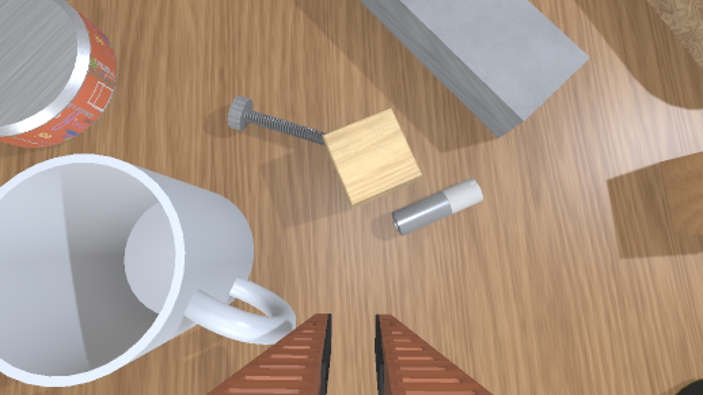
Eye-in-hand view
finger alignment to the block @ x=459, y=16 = Right: 56 millimetres / up: 132 millimetres
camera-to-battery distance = 227 millimetres
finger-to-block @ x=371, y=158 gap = 83 millimetres
